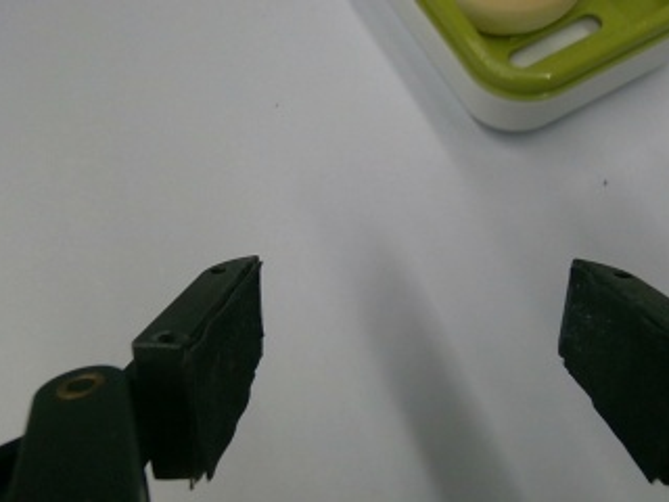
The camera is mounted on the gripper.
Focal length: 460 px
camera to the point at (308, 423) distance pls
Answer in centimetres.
approx. 15.7 centimetres
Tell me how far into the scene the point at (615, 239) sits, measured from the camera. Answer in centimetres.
approx. 15.6 centimetres
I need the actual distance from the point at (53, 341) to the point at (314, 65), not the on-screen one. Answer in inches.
approx. 6.1 inches
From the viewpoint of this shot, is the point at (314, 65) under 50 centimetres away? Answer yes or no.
yes
